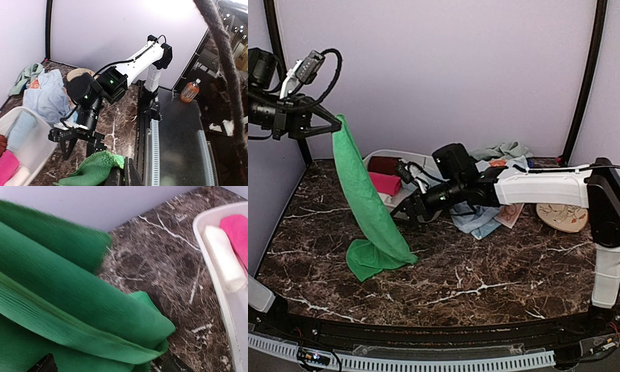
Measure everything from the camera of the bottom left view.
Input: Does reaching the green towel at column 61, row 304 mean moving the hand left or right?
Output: It's left for the green towel at column 61, row 304.
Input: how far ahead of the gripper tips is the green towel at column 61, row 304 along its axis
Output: 1.6 centimeters in the pointing direction.
